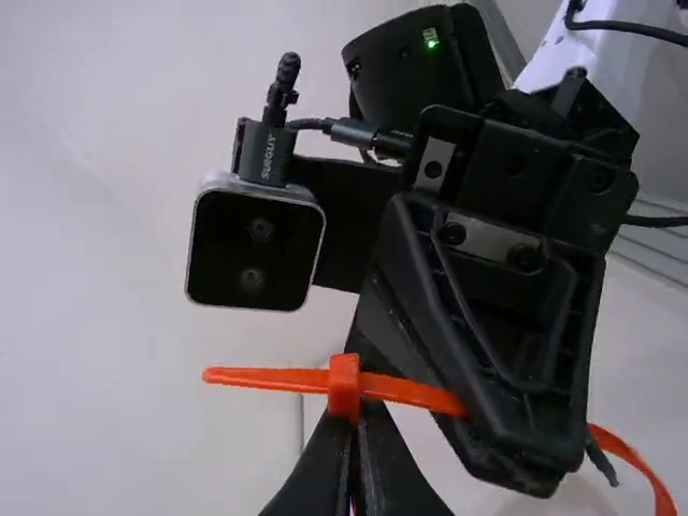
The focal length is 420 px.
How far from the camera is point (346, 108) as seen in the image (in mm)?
839

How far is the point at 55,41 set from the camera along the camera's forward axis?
2.428ft

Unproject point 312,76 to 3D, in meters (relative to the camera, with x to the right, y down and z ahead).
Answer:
(-0.079, -0.359, 0.810)

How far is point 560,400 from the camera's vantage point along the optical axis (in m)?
0.074

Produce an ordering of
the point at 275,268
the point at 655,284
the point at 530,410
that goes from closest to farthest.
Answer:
the point at 530,410
the point at 275,268
the point at 655,284

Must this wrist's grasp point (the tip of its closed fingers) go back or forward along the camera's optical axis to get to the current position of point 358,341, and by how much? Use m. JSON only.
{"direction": "forward", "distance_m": 0.053}

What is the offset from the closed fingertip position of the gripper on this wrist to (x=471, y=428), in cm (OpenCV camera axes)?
(2.0, -0.5, -2.1)

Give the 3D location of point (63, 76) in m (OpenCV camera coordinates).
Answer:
(-0.528, -0.338, 0.758)

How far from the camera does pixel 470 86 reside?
0.665 ft

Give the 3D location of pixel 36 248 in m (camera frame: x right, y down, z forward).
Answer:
(-0.474, -0.020, 0.620)

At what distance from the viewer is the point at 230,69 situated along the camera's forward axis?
30.99 inches

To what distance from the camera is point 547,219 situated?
0.126 m

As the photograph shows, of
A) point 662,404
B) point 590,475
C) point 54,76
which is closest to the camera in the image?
point 590,475

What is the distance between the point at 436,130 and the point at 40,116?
91.2 cm

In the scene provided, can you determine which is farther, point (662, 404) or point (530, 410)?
point (662, 404)

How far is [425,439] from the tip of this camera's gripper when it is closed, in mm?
631

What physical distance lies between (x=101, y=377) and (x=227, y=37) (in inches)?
24.34

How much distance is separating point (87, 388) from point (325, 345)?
55.2 cm

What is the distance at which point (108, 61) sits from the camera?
0.758m

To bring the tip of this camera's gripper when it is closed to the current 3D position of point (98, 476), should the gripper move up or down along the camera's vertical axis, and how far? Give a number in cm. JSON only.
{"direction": "down", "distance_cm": 22.5}

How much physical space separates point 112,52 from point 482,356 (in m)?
0.910

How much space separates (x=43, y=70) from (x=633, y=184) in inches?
37.61

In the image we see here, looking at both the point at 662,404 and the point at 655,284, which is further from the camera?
the point at 655,284

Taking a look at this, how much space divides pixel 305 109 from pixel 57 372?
0.606 metres

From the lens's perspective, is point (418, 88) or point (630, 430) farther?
point (630, 430)

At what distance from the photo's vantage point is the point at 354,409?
81 millimetres

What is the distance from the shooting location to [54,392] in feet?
1.711
